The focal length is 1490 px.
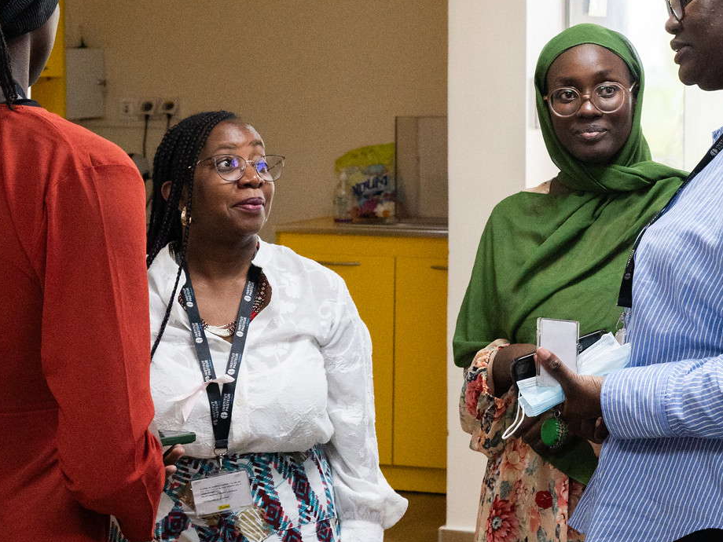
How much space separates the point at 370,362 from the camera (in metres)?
2.48

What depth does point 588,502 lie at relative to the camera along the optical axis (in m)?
1.85

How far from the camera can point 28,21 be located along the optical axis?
1652 mm

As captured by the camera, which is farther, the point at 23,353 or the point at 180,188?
the point at 180,188

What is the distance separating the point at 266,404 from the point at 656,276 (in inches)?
29.6

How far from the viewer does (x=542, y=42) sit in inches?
201

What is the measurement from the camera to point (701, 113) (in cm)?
716

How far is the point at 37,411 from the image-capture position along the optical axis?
1622mm

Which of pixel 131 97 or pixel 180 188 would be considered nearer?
pixel 180 188

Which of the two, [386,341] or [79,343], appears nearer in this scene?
[79,343]

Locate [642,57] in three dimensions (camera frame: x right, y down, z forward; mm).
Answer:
(1214, -922, 6341)

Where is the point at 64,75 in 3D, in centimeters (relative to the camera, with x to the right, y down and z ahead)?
(-131, -87, 671)

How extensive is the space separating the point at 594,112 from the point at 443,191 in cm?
371

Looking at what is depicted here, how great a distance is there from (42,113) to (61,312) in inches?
8.9

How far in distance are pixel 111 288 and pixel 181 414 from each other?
72 centimetres

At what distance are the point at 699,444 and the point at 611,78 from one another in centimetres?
120

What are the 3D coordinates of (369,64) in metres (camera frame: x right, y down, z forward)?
(0.04, -0.91, 6.55)

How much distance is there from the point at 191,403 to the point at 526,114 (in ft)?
9.61

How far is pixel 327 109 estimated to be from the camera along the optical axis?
6634 millimetres

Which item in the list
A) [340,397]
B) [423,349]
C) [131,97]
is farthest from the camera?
[131,97]

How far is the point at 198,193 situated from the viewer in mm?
2479

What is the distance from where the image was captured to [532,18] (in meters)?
5.00

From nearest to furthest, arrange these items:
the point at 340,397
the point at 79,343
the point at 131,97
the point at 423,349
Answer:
the point at 79,343 < the point at 340,397 < the point at 423,349 < the point at 131,97
